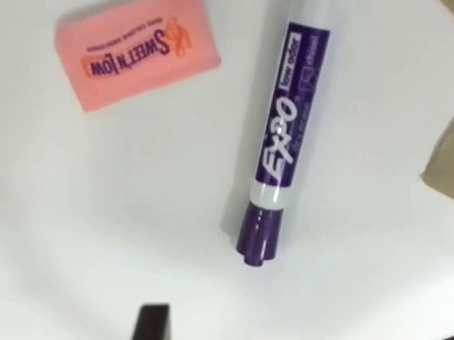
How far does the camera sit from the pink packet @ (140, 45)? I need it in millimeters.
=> 259 mm.
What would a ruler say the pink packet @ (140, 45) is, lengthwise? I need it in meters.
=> 0.06 m.
